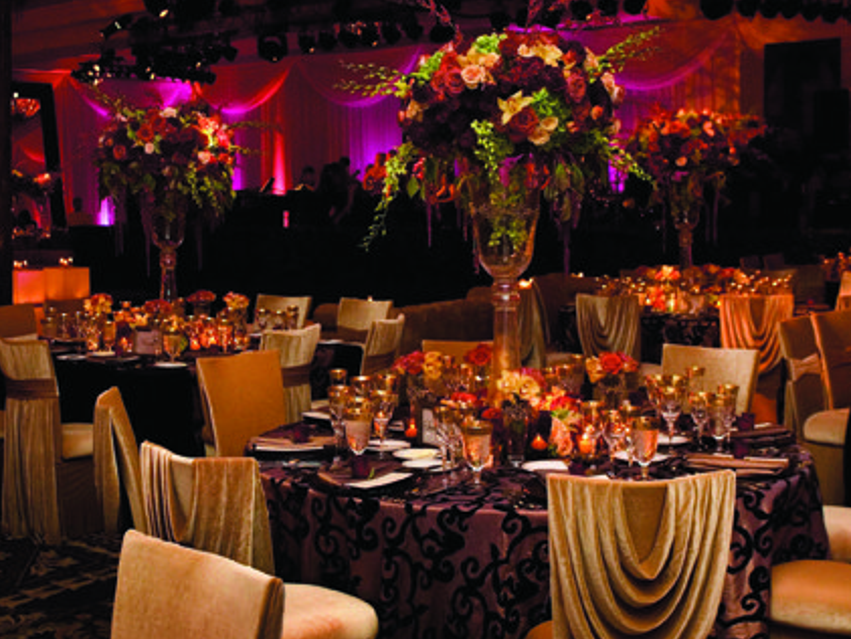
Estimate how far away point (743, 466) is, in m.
3.480
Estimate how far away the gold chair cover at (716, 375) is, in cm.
470.3
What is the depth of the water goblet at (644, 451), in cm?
343.2
